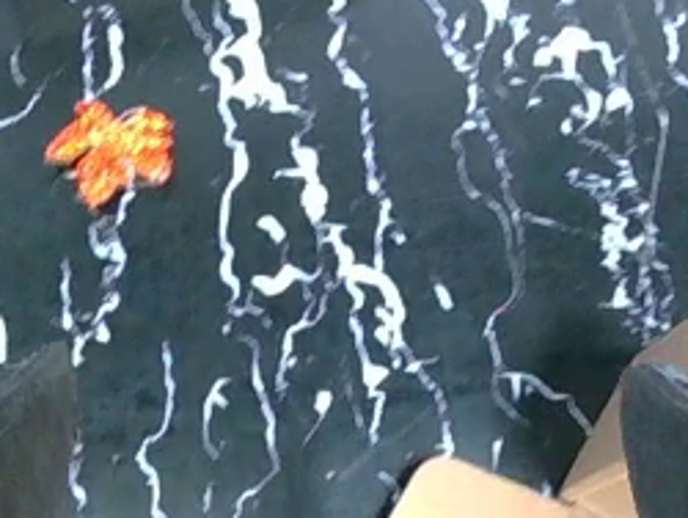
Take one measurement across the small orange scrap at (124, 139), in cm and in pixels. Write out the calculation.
Physical span ≈ 4.1 cm
Edge pixels: (77, 182), (158, 111)
Apparent span = √((158 − 77)² + (182 − 111)²) = 108 px
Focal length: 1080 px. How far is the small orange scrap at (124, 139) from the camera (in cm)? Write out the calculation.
Depth = focal length × physical span / apparent span = 1080 × 4.1 / 108 = 41.0 cm
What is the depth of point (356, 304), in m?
0.40
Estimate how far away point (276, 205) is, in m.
0.41
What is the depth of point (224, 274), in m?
0.40
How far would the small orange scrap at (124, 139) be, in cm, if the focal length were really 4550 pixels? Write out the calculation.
Depth = focal length × physical span / apparent span = 4550 × 4.1 / 108 = 172.7 cm
